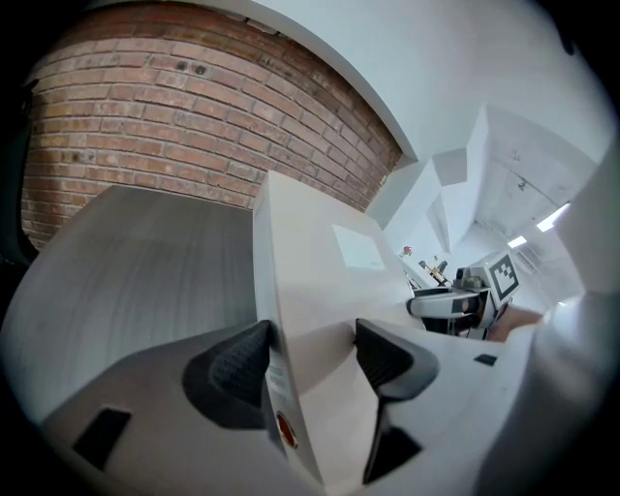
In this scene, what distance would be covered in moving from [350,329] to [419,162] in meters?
1.01

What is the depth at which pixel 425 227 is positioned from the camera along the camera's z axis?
1.62 metres

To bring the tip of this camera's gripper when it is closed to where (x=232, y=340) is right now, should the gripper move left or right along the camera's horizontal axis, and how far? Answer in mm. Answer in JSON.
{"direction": "left", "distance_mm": 41}

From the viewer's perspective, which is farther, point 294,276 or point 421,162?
point 421,162

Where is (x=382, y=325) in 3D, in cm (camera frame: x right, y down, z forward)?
(4.2, 4.4, 7.3)

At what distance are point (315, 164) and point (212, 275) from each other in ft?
1.95

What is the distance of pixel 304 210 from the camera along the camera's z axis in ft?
0.39

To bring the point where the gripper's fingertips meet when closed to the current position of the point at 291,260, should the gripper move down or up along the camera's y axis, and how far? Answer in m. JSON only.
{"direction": "up", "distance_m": 0.046}

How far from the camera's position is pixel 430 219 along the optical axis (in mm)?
1553

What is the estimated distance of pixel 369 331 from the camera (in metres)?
0.07

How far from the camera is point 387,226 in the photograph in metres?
0.81

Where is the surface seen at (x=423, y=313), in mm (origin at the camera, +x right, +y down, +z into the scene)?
(156, 88, 161)

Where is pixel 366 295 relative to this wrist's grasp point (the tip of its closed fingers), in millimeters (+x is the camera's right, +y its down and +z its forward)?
(39, -15, 3)

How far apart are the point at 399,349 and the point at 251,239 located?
451 millimetres

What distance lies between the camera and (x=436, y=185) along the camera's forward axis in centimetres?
79.2

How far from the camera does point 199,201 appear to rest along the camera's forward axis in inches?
17.95

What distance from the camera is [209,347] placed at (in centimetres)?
4.4

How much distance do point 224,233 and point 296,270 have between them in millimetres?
389

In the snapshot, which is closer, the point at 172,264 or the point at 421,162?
the point at 172,264

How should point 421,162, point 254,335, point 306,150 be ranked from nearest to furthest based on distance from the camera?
point 254,335
point 306,150
point 421,162

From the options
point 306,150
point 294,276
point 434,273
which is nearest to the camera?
point 294,276

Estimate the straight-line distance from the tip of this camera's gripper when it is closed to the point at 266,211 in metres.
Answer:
0.09

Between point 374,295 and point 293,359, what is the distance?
8.4cm

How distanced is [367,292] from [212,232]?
0.42 metres

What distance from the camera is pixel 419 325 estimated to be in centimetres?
16.9

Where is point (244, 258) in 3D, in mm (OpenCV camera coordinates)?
(-166, 23, 361)

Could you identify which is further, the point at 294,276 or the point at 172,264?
the point at 172,264
